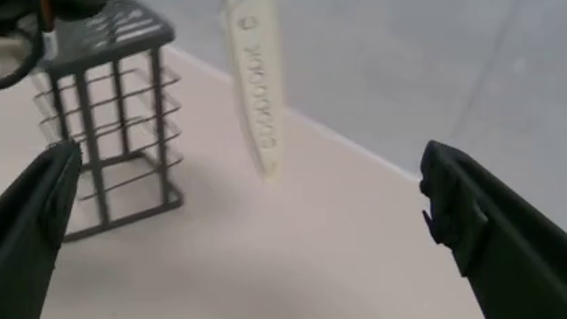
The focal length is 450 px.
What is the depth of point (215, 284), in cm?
45.7
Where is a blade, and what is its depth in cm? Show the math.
Location: (254, 70)
Opposite edges: (229, 50), (279, 46)
Size in the image = sqrt((279 - 229)^2 + (50 - 46)^2) = 50 px
Real size ≈ 2.4 cm
Distance = focal length * real size / size in the image = 450 * 2.4 / 50 = 21.6 cm
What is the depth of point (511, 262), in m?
0.085
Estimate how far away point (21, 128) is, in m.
0.659
